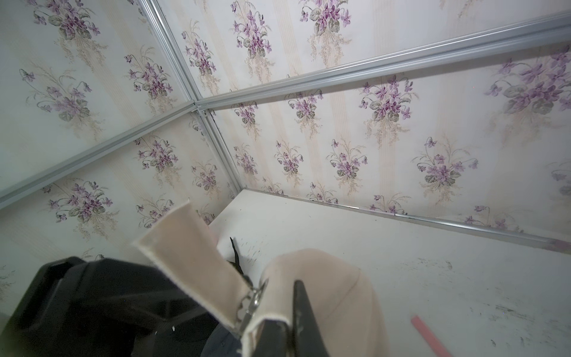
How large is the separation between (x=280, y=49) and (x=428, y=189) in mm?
519

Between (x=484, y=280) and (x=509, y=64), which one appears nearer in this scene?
(x=509, y=64)

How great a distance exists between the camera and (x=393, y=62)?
38.2 cm

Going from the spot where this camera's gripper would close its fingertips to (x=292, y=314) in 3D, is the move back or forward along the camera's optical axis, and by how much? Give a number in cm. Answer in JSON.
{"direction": "back", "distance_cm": 2.2}

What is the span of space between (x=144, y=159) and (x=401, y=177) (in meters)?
0.798

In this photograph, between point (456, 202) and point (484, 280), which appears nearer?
point (484, 280)

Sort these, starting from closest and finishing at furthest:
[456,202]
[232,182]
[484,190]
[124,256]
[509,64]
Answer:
[509,64]
[484,190]
[456,202]
[124,256]
[232,182]

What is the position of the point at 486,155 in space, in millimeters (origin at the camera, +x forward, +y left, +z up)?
(424, -423, 43)

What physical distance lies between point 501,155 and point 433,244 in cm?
22.4

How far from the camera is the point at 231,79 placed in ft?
2.141

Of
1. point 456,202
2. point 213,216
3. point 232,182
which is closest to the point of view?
point 456,202

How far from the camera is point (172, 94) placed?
711 millimetres

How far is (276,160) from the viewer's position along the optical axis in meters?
0.760

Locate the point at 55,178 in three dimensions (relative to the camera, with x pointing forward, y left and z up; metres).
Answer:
(0.490, 0.569, -0.002)

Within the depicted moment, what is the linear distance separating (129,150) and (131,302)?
2.247 ft

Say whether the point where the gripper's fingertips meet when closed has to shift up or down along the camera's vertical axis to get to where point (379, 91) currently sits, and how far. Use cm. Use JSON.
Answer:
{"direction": "up", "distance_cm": 23.6}

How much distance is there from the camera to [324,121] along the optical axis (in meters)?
0.576

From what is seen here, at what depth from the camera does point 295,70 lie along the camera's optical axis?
53.3cm

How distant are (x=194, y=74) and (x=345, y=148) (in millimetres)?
585

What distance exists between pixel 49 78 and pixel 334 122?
723 mm

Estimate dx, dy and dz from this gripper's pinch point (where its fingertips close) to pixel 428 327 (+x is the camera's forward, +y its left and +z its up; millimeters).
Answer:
(268, -256, -205)

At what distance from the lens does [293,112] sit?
0.612 meters

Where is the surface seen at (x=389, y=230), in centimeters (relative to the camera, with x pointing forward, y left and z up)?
(54.8, -28.0, -13.5)

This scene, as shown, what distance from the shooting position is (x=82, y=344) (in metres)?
0.091

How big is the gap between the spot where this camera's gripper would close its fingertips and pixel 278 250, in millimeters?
528

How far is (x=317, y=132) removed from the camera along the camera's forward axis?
60.9 centimetres

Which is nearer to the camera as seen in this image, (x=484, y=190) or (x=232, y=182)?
(x=484, y=190)
